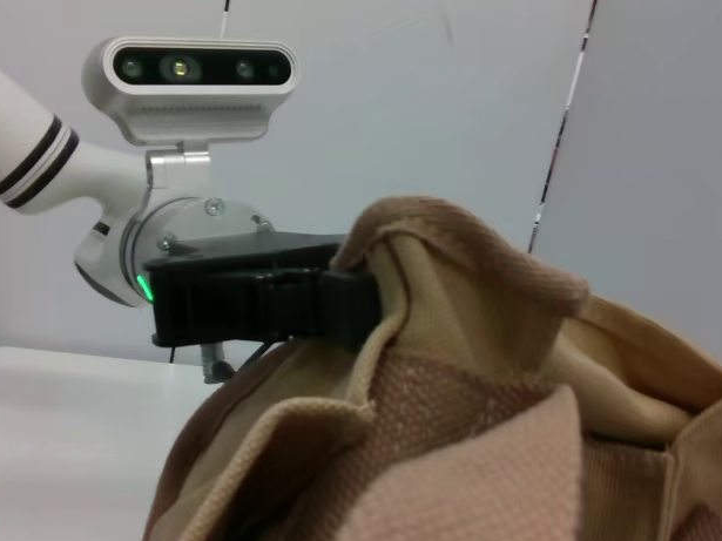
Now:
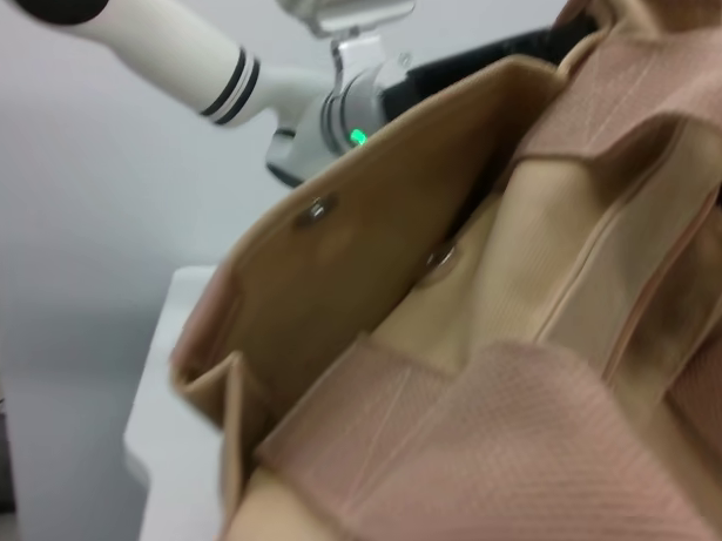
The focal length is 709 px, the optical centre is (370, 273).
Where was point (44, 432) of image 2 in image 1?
out of view
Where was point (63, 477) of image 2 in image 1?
out of view
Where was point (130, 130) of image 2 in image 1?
out of view
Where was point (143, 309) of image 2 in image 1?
out of view
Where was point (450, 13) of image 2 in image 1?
[333, 101]
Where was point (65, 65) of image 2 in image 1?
out of view
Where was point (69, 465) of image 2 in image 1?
out of view
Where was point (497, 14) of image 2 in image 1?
[382, 109]
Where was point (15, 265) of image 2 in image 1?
out of view
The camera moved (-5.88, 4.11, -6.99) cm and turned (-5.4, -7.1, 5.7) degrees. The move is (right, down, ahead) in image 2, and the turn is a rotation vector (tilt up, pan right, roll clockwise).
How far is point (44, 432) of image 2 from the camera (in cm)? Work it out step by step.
Match in image 1: out of view, so can't triangulate
Depth by eye ≈ 85.8 cm
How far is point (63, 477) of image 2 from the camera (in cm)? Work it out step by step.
Match in image 1: out of view, so can't triangulate
Depth by eye ≈ 88.2 cm
